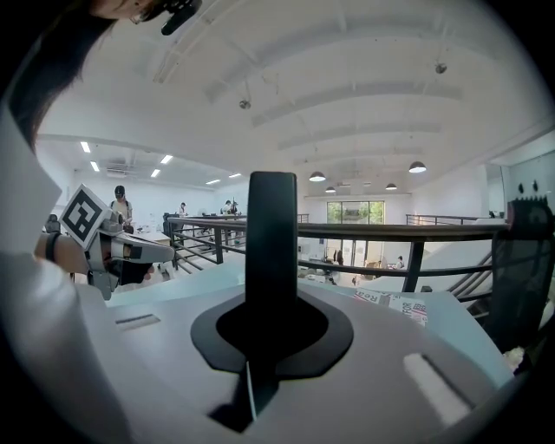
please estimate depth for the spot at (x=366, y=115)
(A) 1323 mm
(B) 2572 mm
B
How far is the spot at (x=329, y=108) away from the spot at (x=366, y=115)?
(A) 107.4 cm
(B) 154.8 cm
A
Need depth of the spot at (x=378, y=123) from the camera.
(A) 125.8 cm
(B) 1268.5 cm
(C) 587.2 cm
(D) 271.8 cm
D
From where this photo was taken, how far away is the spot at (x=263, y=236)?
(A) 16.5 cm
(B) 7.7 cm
B
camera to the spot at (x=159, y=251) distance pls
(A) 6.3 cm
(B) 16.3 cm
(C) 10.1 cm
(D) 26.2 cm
B
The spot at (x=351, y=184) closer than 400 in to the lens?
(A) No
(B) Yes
B
